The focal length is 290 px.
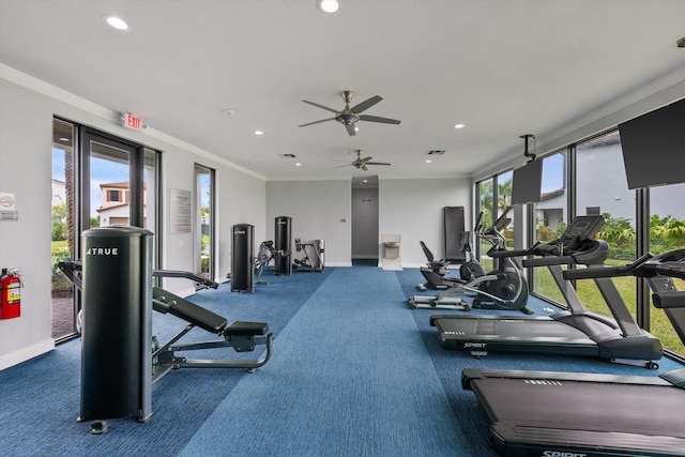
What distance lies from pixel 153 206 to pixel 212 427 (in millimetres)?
4053

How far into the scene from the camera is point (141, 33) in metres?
2.29

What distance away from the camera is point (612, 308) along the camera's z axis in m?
2.81

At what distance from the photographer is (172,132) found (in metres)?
4.80

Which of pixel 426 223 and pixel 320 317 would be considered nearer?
pixel 320 317

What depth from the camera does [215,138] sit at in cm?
514

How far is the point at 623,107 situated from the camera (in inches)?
137

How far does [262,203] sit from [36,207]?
20.7 ft

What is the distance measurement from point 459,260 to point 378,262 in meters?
2.44

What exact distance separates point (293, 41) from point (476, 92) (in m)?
2.16

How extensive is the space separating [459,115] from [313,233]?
612 cm

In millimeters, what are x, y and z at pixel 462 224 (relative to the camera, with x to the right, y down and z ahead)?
(3601, -128, 8750)

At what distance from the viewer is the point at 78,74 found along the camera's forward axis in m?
2.92

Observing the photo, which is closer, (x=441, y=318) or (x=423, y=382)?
(x=423, y=382)

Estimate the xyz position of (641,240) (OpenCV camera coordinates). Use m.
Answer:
(3.33, 0.13, 3.26)

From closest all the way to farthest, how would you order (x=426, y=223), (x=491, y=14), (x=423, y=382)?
1. (x=491, y=14)
2. (x=423, y=382)
3. (x=426, y=223)

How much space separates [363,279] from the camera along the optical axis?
7.07 metres

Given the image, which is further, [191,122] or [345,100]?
[191,122]

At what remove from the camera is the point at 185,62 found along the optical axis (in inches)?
107

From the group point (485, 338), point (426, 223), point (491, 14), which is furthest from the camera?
point (426, 223)

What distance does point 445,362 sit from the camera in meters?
2.84

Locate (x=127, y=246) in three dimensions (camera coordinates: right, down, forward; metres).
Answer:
(-1.38, 0.12, 1.88)

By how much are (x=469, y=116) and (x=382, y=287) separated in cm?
365
